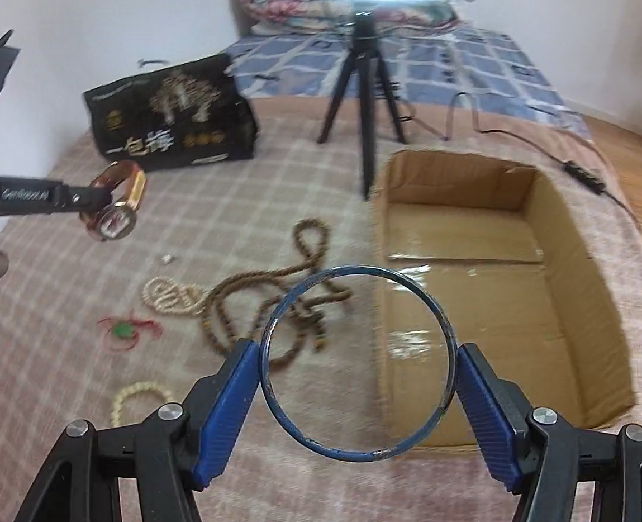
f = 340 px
Estimate depth: the open cardboard box located at x=591, y=289.
A: 5.0 inches B: 8.1 inches
B

What's the straight distance from the spot at pixel x=106, y=323 over to the spot at pixel x=444, y=483?
A: 19.5 inches B: 30.8 inches C: 48.6 inches D: 12.4 inches
D

What's the depth to the spot at pixel x=394, y=294?
A: 35.5 inches B: 10.9 inches C: 19.6 inches
B

For this image, determine the depth of the black tripod located at x=365, y=100.
A: 12.9 inches B: 1.4 inches C: 6.2 inches D: 3.0 inches
A

How much extra depth does the black printed bag located at x=173, y=123 have over the spot at pixel x=444, y=483?
A: 15.5 inches B: 8.3 inches
B

Depth to the spot at pixel x=162, y=57, please.
A: 28.1 inches B: 53.9 inches C: 14.7 inches
A

Next, the distance between the black printed bag located at x=173, y=123 and the black tripod located at x=365, y=100.
A: 5.0 inches B: 2.6 inches C: 9.7 inches
C

